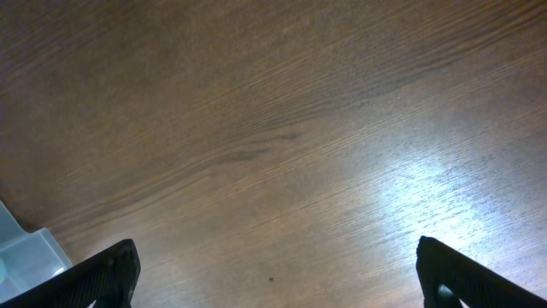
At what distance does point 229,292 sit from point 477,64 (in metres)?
0.36

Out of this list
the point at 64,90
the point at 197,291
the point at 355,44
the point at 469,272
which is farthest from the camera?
the point at 197,291

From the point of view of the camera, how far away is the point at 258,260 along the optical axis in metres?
0.32

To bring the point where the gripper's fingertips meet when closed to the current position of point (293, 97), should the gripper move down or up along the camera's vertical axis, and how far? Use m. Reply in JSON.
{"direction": "up", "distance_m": 0.090}

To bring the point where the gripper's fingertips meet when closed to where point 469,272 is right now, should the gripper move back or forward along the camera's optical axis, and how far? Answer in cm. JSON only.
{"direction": "back", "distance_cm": 2.8}

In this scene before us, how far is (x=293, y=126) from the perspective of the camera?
0.919ft

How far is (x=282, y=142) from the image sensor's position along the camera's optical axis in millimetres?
285

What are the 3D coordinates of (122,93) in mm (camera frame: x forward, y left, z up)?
(279, 150, 60)

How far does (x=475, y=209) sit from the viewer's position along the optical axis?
0.29 metres

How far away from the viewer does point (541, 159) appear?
0.28 metres

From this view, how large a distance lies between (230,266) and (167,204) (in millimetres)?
104

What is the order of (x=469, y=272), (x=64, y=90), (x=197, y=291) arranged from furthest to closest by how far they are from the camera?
(x=197, y=291) > (x=64, y=90) > (x=469, y=272)

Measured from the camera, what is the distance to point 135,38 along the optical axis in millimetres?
265

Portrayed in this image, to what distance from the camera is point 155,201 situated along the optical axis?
1.011 feet

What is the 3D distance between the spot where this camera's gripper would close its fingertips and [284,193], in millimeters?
205

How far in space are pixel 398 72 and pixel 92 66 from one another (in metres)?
0.30

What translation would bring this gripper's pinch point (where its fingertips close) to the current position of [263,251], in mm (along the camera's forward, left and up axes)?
(224, 8, -79)

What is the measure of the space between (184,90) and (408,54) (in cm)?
21.9

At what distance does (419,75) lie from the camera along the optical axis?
26.3 cm

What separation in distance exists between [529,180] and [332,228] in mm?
208

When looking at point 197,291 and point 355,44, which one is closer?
point 355,44

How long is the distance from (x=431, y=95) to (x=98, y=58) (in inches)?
12.88

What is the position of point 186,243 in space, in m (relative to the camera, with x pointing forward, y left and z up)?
(0.320, 0.098, -0.105)

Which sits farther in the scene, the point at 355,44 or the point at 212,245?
the point at 212,245

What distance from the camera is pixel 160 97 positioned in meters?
0.28

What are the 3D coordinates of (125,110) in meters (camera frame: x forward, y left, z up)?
(0.283, 0.150, 0.043)

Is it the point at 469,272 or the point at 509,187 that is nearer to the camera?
the point at 469,272
